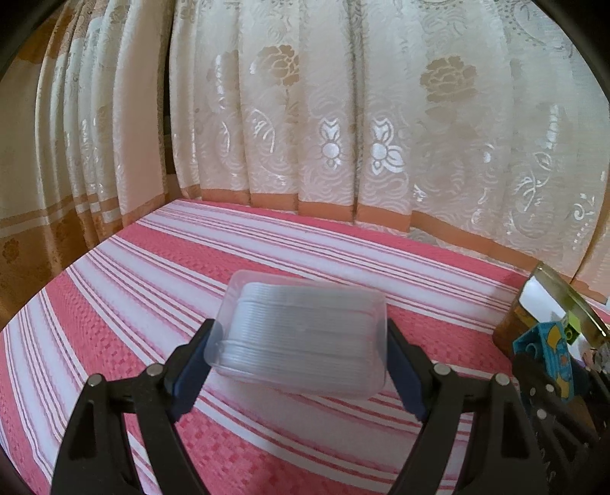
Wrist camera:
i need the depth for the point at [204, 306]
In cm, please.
21.3 cm
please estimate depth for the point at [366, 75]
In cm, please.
21.9 cm
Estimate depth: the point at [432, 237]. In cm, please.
34.5 cm
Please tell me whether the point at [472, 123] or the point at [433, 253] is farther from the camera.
The point at [433, 253]
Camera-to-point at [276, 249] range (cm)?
30.5 cm
